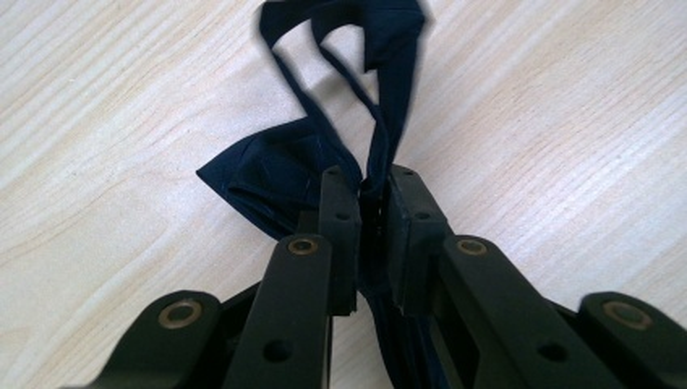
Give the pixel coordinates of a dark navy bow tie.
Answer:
(276, 174)

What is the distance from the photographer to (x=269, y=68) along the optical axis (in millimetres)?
139

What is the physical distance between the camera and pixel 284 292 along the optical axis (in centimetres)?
6.3

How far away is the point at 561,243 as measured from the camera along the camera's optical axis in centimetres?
12.4

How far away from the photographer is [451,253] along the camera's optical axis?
75 millimetres

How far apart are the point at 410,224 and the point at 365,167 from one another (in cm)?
4.2

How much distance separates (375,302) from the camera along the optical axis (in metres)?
0.108

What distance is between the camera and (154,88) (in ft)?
0.473

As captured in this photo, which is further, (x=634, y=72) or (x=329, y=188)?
(x=634, y=72)

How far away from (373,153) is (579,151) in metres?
0.078

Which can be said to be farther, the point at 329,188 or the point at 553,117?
the point at 553,117

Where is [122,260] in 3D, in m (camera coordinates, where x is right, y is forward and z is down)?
(-0.090, 0.142, 0.026)

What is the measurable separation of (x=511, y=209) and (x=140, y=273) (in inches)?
5.72

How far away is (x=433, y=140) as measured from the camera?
0.430ft

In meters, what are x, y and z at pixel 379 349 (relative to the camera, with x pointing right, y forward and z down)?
(0.012, 0.120, 0.053)

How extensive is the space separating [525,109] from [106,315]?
182 mm

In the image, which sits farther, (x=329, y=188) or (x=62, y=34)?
(x=62, y=34)

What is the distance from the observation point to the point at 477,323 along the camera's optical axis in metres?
0.060
